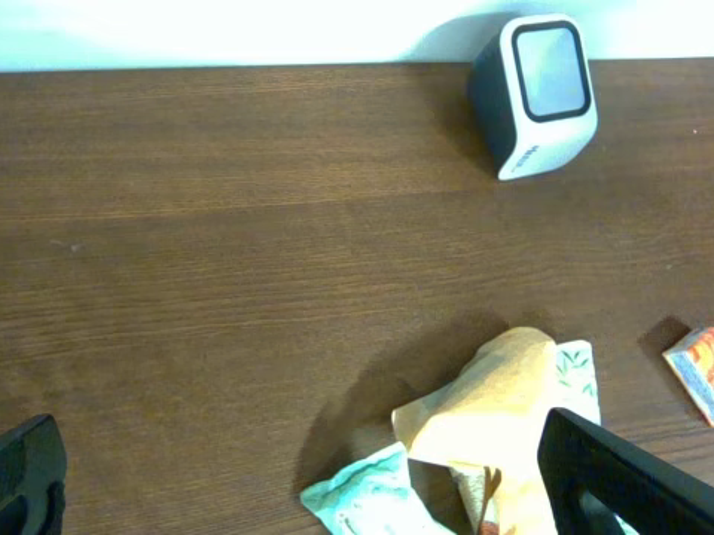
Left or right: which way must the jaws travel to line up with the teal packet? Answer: right
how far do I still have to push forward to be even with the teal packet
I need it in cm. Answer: roughly 15.2 centimeters
